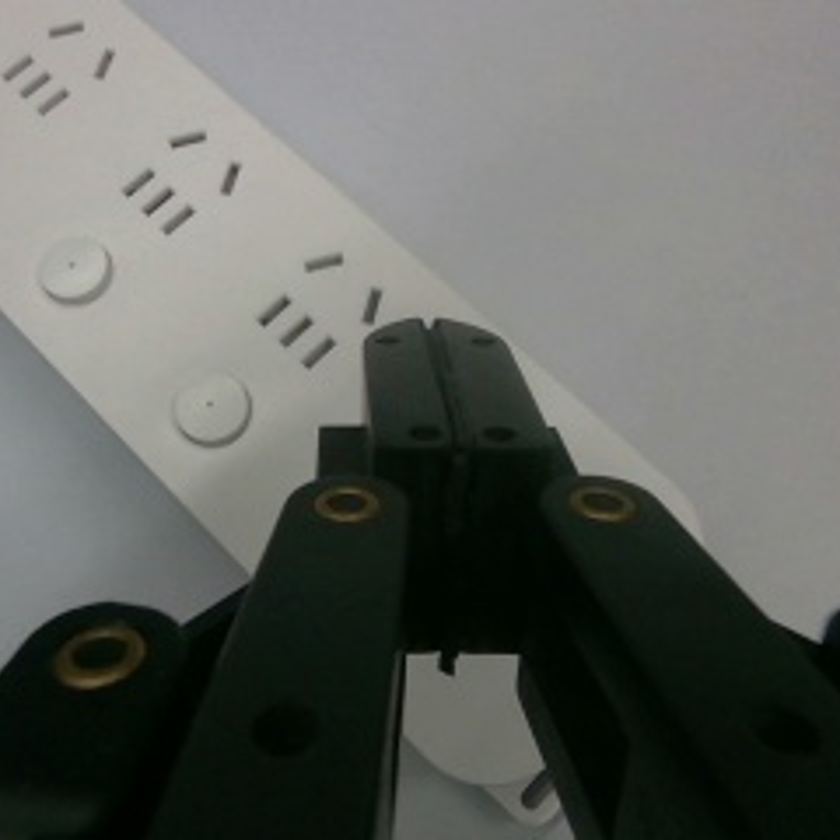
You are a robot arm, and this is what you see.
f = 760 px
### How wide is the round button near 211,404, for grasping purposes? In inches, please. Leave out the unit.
0.6

